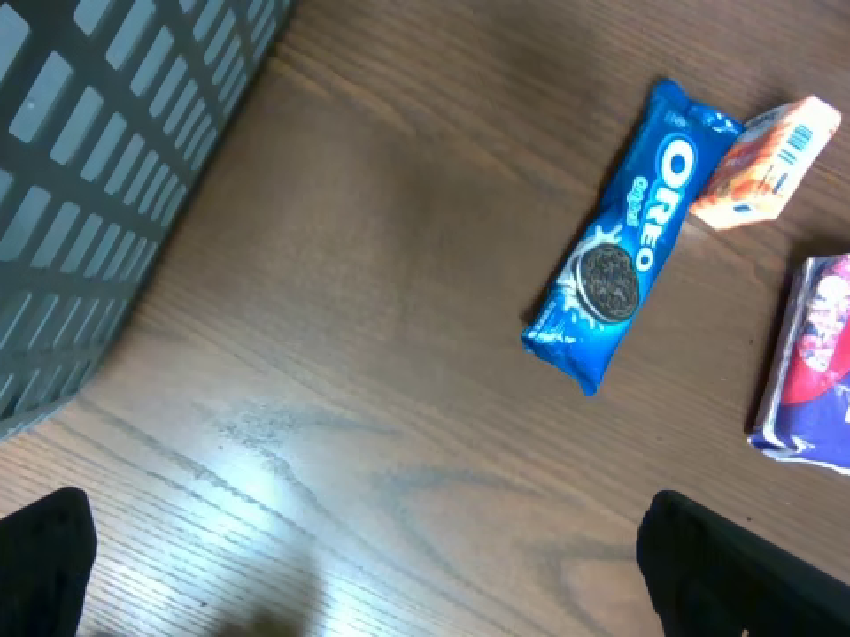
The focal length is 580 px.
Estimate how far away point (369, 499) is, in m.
0.36
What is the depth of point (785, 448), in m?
0.33
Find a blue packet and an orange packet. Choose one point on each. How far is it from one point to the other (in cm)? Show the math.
Blue packet: pixel (687, 133), depth ≈ 35.2 cm
Orange packet: pixel (787, 135), depth ≈ 32.2 cm
Gap across the image ≈ 4.1 cm
Depth gap = 35.2 − 32.2 = 3.0 cm
Distance = √(gap across the image² + depth gap²) = √(4.1² + 3.0²) = 5.1 cm
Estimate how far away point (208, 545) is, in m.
0.36
